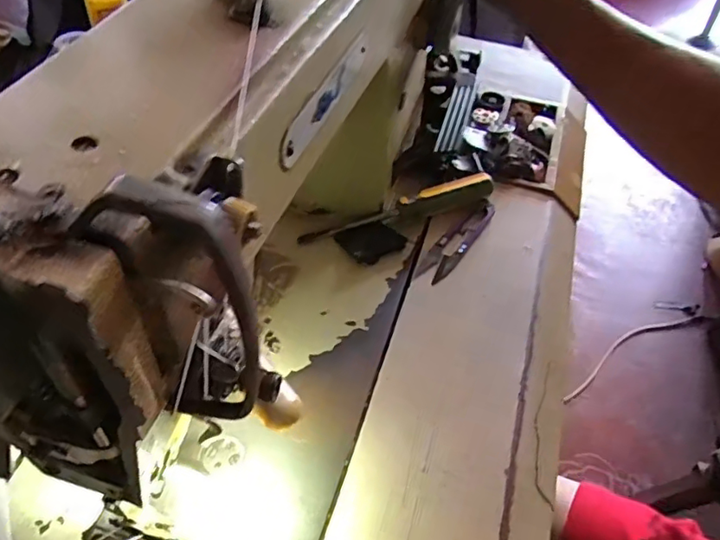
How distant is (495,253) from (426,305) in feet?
0.262

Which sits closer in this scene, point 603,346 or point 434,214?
point 434,214

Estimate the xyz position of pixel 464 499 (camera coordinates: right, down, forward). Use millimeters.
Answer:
(59, 130, 326)

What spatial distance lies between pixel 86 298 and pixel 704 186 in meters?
0.409

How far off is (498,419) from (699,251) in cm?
154.7

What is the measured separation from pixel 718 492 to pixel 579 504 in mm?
418

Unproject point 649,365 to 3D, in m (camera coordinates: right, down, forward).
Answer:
(0.681, 0.225, 1.344)

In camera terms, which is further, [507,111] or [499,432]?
[507,111]

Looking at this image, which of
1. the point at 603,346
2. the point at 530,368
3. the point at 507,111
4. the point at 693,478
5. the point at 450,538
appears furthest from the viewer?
the point at 603,346

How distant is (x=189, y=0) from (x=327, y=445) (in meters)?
0.246

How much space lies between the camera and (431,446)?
0.348 metres

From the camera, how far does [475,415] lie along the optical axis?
366 millimetres

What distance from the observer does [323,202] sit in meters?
0.482

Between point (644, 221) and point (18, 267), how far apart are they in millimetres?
1878

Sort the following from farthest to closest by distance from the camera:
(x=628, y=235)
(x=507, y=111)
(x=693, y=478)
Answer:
(x=628, y=235), (x=693, y=478), (x=507, y=111)

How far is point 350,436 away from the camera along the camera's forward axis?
0.352m

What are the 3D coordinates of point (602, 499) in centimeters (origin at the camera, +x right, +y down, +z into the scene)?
(21.8, 20.6, 51.3)

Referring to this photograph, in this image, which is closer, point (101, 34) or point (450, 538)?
point (101, 34)

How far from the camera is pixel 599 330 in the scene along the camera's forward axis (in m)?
1.431

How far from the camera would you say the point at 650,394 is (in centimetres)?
129.4

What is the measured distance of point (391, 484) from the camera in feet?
1.083

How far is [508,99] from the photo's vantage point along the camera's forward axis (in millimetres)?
598

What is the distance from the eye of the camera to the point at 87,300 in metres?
0.141
